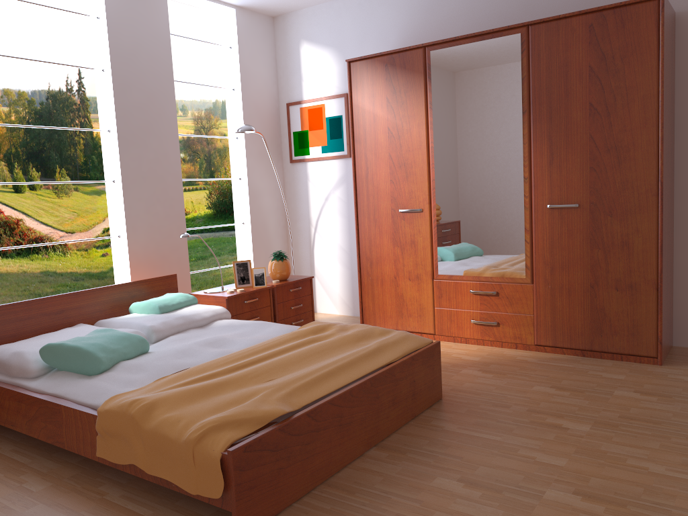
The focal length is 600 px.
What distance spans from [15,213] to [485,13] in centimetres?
439

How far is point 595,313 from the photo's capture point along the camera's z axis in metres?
3.49

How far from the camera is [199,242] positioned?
6.68m

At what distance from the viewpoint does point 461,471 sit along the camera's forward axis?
7.29ft

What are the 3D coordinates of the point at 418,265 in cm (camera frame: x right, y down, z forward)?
(52, 5, 413)

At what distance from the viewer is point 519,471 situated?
220cm

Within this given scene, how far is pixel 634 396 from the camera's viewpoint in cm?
289

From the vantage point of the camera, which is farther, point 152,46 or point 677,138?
point 152,46

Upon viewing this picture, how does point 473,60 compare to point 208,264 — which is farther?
point 208,264

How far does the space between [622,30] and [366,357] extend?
2267 millimetres

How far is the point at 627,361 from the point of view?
342cm

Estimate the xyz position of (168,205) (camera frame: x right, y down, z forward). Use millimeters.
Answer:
(-1271, -377, 4309)

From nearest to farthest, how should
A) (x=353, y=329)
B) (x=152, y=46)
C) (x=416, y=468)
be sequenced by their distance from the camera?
(x=416, y=468) → (x=353, y=329) → (x=152, y=46)

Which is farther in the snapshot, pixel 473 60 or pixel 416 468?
pixel 473 60

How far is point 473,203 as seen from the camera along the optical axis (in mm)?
3836

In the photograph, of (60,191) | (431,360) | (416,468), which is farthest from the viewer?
(60,191)

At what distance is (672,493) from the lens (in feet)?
6.52

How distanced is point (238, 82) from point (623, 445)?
3.88 metres

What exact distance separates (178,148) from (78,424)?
253 centimetres

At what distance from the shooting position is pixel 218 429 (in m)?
1.93

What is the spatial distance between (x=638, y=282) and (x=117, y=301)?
3.08 metres

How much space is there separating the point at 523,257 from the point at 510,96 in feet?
3.23

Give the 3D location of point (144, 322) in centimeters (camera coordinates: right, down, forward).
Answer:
(-111, 36, 332)
